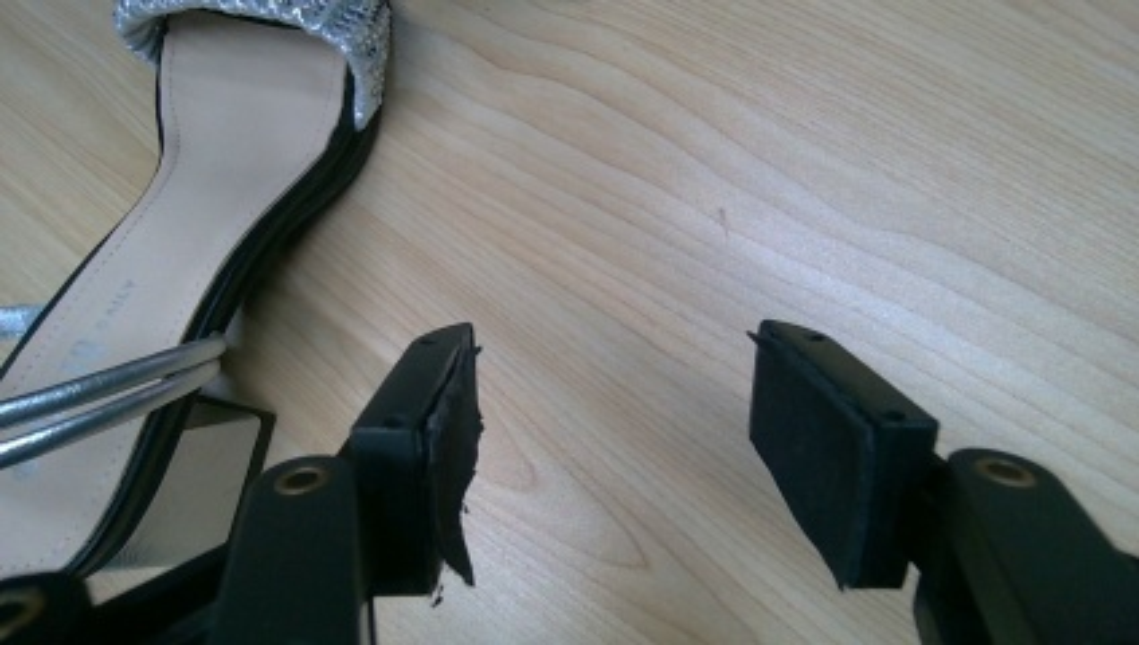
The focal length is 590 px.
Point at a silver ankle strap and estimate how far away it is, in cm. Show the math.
Location: (178, 369)
Edges: (101, 371), (118, 422)
Apparent size = sqrt((118 - 101)^2 + (422 - 371)^2) = 54 px
Physical size ≈ 1.2 cm
Depth = focal length * physical size / apparent size = 590 * 1.2 / 54 = 13.1 cm
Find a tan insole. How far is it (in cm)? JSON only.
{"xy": [251, 73], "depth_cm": 20.2}
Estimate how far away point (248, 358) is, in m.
0.197
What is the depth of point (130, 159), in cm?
22.0
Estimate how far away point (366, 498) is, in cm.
7.0
